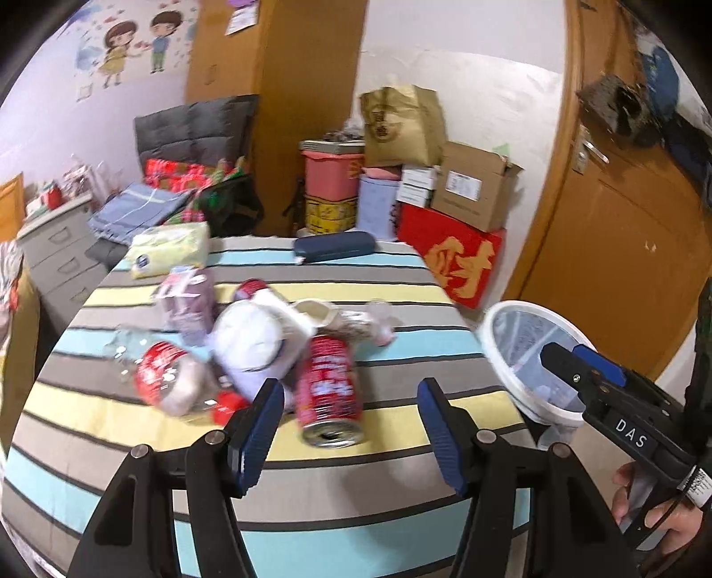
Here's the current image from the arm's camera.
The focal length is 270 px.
> What's the camera depth reading for the point at <303, 207>?
1149 mm
> What's the camera depth reading for the point at <222, 112>?
585 mm
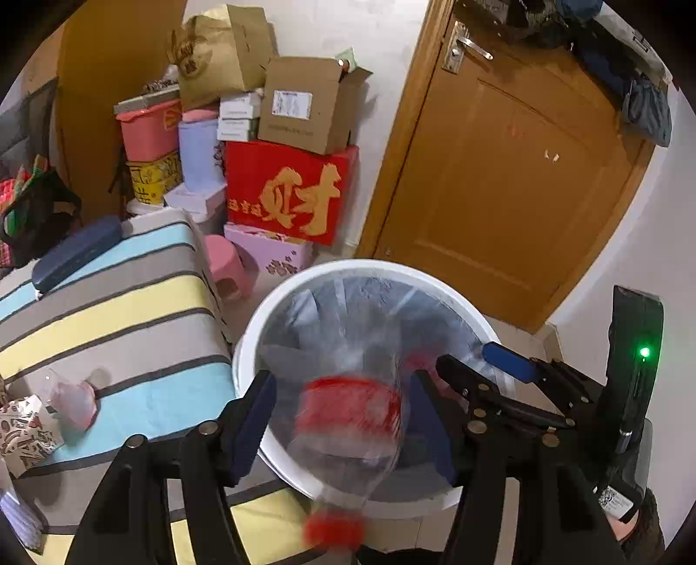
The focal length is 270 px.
> What's the camera depth reading for the point at <186, 363>?
170 mm
> What's the camera depth reading for the point at <414, 296>?
289 mm
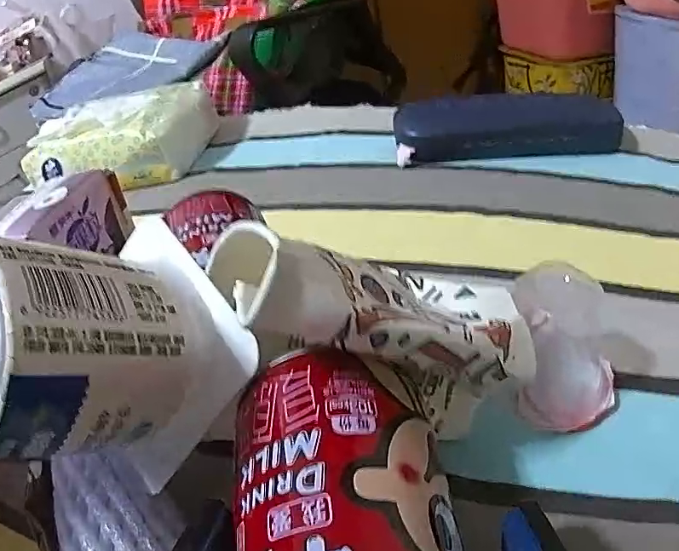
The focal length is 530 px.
> What's the camera depth reading for the point at <503, 324>?
129 mm
> What's the camera depth reading for the point at <570, 542>?
116 mm
